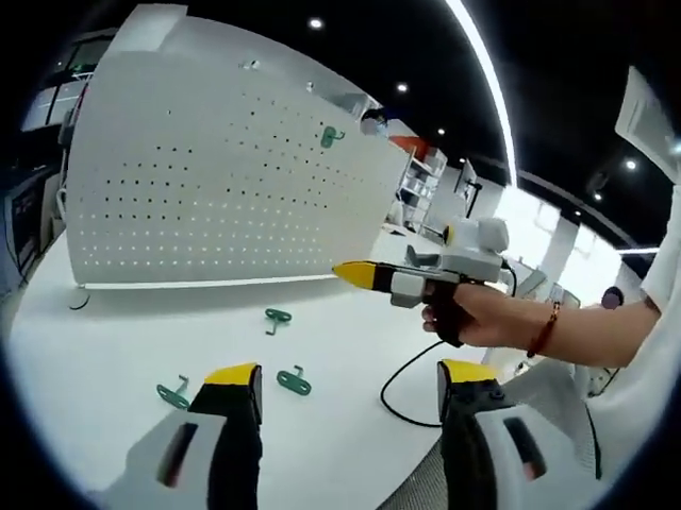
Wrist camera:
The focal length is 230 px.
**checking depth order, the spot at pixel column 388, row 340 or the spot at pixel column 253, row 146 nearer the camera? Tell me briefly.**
It looks like the spot at pixel column 253, row 146 is nearer.

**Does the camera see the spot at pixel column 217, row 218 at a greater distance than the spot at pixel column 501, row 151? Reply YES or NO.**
NO

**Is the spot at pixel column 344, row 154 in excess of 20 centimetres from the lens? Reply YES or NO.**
YES

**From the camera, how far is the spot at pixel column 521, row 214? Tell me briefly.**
Roughly 409.0 centimetres from the viewpoint.

